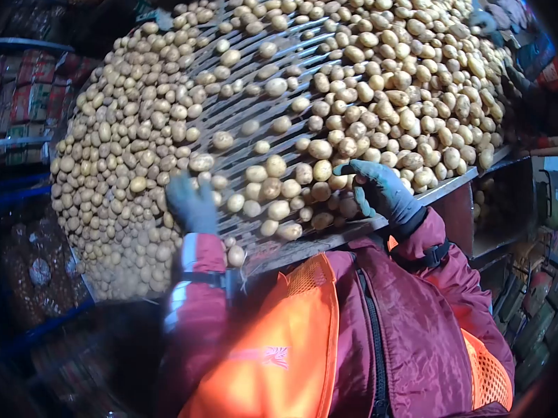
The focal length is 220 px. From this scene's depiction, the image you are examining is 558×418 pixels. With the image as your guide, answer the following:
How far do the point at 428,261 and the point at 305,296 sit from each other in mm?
235

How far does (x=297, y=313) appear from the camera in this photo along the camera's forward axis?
224 mm

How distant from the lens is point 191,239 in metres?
0.417

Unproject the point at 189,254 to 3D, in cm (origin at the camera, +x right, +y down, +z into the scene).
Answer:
(-17.9, 9.2, 40.0)

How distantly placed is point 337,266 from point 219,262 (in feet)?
0.794

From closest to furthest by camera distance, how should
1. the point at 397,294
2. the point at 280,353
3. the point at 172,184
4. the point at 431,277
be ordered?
the point at 280,353 → the point at 397,294 → the point at 431,277 → the point at 172,184

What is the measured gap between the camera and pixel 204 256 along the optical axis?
15.60 inches

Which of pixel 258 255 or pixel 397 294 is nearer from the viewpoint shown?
pixel 397 294

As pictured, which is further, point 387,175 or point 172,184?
point 172,184

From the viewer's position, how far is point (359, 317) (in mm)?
184

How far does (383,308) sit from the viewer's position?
18.8 cm

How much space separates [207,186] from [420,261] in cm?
49.3

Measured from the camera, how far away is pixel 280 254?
1.711 ft

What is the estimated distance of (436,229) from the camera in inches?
11.16

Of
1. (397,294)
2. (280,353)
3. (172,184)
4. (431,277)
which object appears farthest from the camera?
(172,184)

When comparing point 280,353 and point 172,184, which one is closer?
point 280,353

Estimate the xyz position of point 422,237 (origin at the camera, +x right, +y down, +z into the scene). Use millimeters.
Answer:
(235, 49, 291)

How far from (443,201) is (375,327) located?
0.566 metres

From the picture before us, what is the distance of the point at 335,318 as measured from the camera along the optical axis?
0.626ft

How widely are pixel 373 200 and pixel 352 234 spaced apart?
13.9cm

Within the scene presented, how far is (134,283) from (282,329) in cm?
65.2

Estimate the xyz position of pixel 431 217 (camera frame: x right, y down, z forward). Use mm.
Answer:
(257, 16, 295)

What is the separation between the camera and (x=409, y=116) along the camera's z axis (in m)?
0.399
